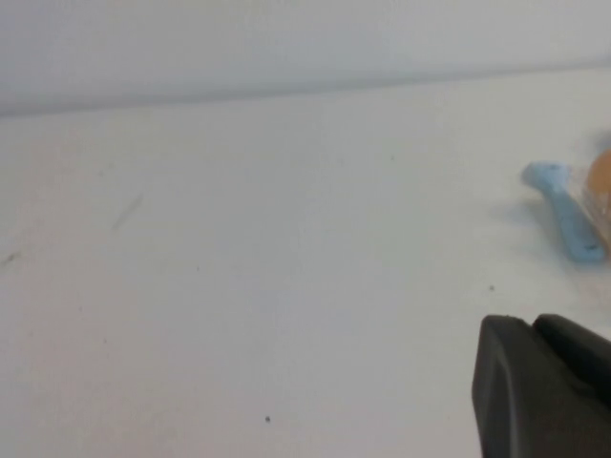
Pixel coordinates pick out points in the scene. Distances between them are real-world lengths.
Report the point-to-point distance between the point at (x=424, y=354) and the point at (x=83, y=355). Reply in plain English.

The 3D distance between the point at (x=424, y=354) and the point at (x=83, y=355) comes to 215 mm.

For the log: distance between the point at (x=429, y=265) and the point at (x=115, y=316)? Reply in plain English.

In the real scene, the point at (x=429, y=265) and the point at (x=115, y=316) are separated by 224 mm, point to point.

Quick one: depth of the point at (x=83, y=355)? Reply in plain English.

The point at (x=83, y=355) lies at roughly 377 mm from the camera.

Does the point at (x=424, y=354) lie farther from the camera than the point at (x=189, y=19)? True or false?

false

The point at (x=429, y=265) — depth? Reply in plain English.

The depth of the point at (x=429, y=265) is 412 mm.

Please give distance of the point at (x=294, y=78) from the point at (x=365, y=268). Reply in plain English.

A string stretched from the point at (x=294, y=78) to the point at (x=365, y=268) would measure 421 mm.

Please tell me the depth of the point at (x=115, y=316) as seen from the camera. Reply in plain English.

The range from the camera to the point at (x=115, y=316) is 408 mm.

